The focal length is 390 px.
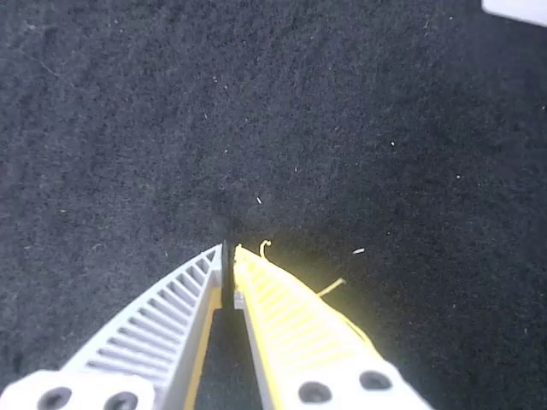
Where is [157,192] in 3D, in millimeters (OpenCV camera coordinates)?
(-41, -3, 151)

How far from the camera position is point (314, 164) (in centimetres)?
15.4

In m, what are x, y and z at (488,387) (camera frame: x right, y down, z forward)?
(0.087, 0.073, 0.150)

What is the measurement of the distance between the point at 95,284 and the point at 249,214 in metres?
0.064

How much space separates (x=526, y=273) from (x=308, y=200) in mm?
91

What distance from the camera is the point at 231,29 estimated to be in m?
0.156

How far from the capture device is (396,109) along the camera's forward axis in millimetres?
157

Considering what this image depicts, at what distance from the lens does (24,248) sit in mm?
147

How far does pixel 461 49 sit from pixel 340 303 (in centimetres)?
11.4

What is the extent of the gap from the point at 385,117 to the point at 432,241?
52 millimetres

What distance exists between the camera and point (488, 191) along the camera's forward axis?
0.156 meters

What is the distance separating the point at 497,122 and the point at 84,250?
17.0cm

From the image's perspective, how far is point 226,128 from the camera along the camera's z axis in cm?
15.4

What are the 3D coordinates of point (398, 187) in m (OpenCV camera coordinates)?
(0.054, -0.005, 0.155)

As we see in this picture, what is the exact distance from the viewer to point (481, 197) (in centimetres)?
15.6

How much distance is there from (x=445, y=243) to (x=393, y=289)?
0.091 feet

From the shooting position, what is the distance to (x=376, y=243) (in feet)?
0.501

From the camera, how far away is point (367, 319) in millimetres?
150
